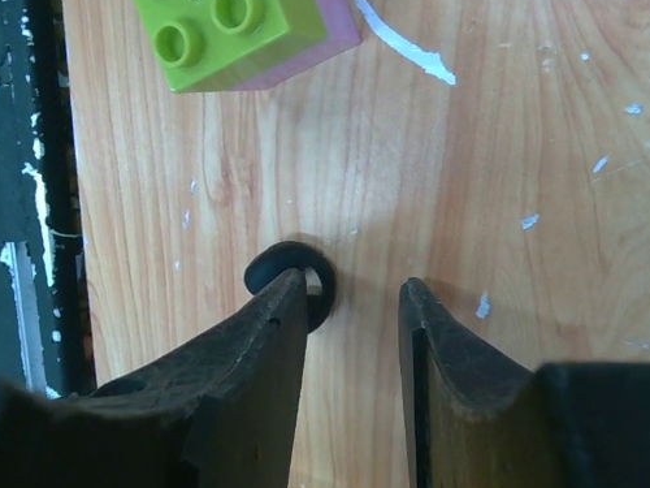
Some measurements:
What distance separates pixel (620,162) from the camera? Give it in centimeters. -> 12.2 cm.
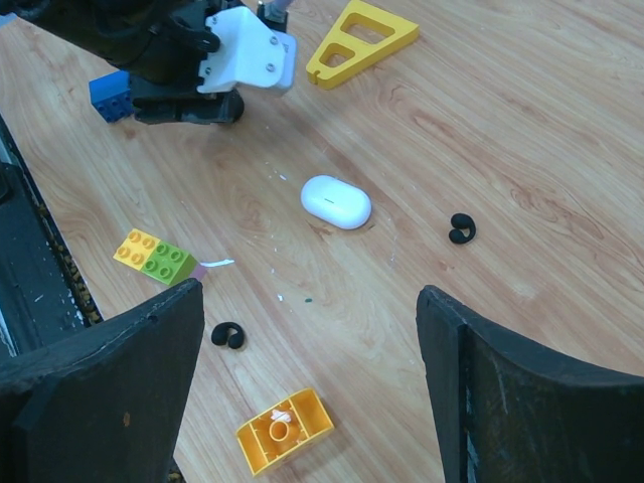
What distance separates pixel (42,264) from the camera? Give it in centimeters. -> 42.7 cm.
